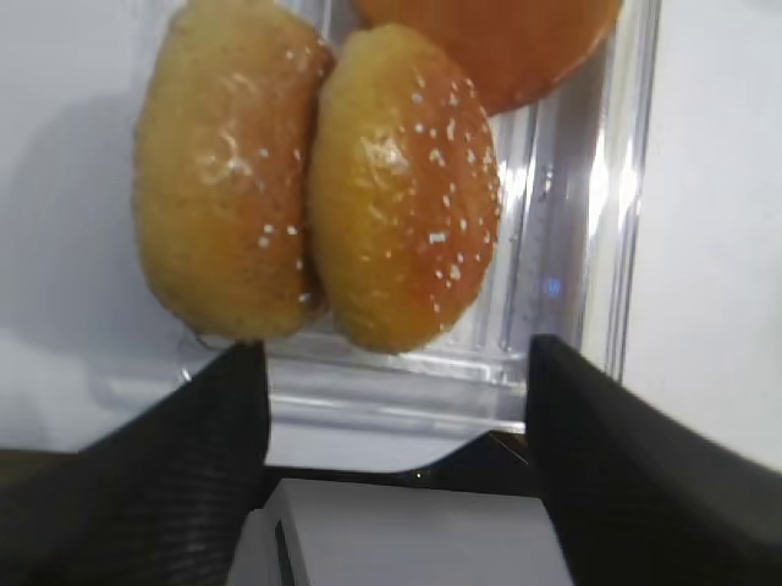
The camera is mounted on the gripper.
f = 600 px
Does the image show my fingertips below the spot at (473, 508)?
No.
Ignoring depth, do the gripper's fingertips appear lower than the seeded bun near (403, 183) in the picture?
Yes.
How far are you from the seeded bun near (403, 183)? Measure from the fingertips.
5.5 centimetres.
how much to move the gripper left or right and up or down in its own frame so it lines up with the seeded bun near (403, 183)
Right by 0.2 centimetres, up by 3.5 centimetres.
